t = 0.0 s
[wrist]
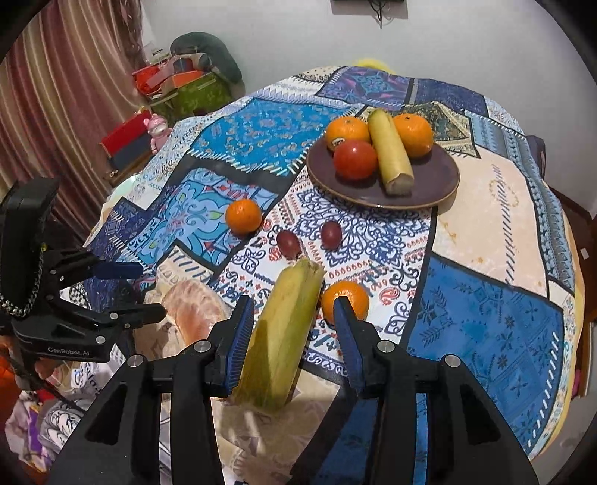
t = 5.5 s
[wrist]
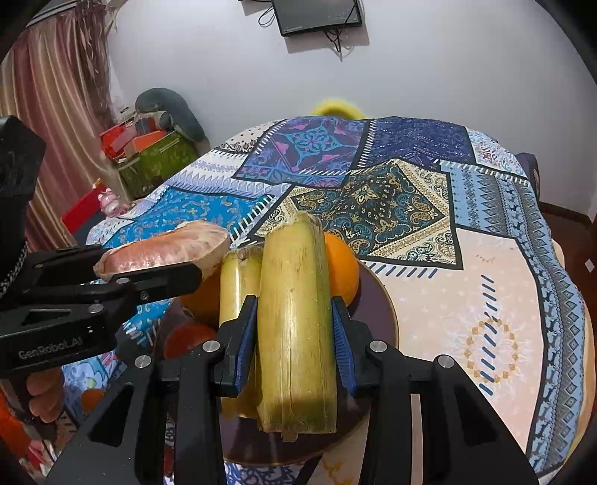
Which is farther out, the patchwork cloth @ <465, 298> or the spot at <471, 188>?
The spot at <471, 188>
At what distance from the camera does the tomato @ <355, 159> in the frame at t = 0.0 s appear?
0.223m
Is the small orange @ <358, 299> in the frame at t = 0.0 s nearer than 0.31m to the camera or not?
Yes
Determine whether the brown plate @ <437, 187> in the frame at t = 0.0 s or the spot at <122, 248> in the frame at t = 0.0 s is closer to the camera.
The brown plate @ <437, 187> in the frame at t = 0.0 s
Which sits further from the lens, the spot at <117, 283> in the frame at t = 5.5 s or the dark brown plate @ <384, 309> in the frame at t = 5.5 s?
The dark brown plate @ <384, 309> in the frame at t = 5.5 s
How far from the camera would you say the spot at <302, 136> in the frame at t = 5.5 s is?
0.432m
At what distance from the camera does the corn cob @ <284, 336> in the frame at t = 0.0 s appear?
0.133m
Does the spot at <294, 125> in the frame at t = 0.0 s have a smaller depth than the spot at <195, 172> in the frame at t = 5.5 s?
Yes
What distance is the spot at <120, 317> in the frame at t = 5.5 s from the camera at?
0.072m
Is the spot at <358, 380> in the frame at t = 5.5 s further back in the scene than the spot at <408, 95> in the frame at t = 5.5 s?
No
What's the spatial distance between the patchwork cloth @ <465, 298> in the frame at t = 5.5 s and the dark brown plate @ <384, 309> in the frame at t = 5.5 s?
0.081m
